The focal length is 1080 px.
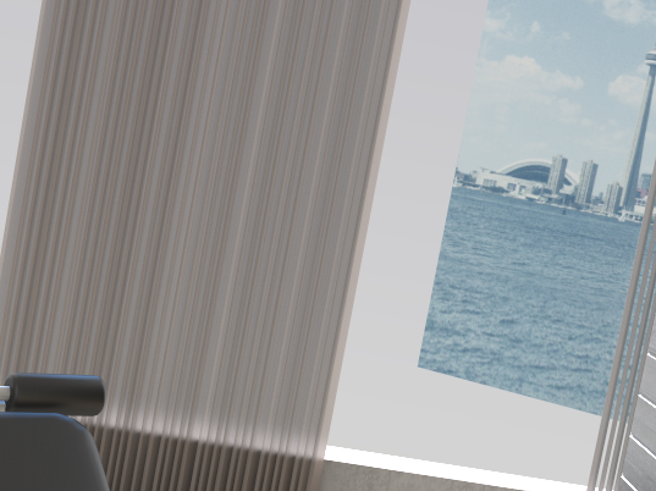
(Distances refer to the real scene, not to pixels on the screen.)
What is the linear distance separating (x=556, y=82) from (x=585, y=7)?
2.41 metres

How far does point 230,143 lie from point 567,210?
30.3m

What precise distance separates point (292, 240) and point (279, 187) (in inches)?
7.0

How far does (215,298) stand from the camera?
356cm

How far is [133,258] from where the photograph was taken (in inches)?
140

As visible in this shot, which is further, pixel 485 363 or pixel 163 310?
pixel 485 363

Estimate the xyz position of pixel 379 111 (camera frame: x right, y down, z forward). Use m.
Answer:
(0.17, -0.43, 3.52)

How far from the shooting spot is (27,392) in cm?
214

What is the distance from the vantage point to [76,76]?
11.5 feet

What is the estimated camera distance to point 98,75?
11.5 ft

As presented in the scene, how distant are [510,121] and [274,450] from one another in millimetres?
31088

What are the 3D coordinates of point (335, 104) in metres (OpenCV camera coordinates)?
(0.03, -0.46, 3.52)

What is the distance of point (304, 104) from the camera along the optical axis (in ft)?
11.5

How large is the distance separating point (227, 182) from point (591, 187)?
30.2m

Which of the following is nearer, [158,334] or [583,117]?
[158,334]

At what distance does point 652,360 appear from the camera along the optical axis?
3085 mm

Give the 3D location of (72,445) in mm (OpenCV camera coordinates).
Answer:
(-479, 377, 2097)

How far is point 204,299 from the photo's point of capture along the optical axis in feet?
11.7

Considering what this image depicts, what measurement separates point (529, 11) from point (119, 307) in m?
31.7

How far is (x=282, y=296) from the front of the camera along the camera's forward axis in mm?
3573
